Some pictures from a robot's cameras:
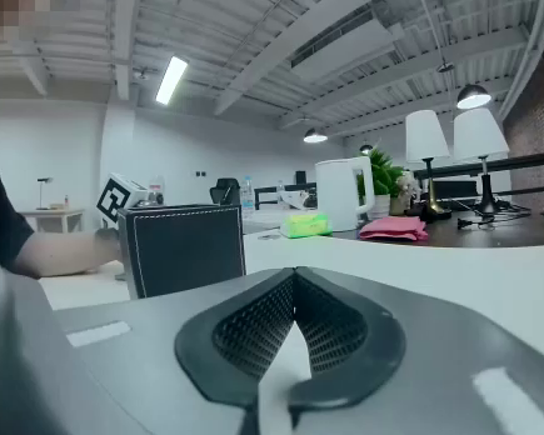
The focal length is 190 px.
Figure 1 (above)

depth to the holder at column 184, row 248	0.4 ft
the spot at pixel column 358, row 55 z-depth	5.8 ft
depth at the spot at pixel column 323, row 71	7.4 ft
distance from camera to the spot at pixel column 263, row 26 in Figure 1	5.5 ft
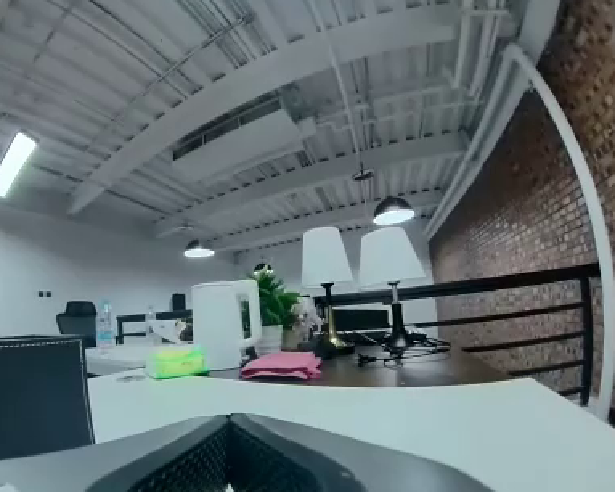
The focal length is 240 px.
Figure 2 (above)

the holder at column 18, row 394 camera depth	0.2 ft
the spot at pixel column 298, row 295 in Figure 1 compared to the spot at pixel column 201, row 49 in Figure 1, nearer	the spot at pixel column 298, row 295 in Figure 1
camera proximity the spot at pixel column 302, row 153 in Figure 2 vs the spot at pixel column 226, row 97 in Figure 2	the spot at pixel column 226, row 97 in Figure 2
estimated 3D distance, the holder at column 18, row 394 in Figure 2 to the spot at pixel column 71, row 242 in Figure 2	13.6 ft
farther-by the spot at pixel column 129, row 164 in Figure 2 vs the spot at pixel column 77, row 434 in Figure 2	7.1 ft
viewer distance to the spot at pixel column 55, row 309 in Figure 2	7.0 ft
